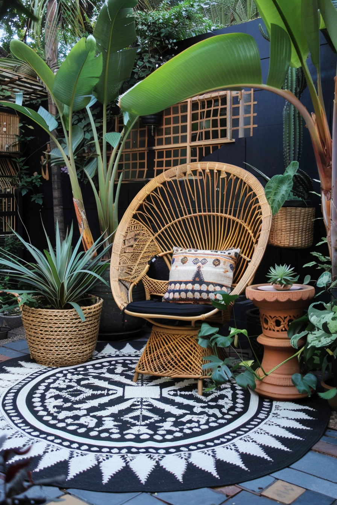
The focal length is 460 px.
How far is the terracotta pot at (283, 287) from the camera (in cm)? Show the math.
Opposite edges: (272, 286), (291, 286)
True size ≈ 10.2 cm
Size in pixels = 291 - 272 = 19 px
Depth = focal length × true size / size in pixels = 460 × 10.2 / 19 = 246.9 cm
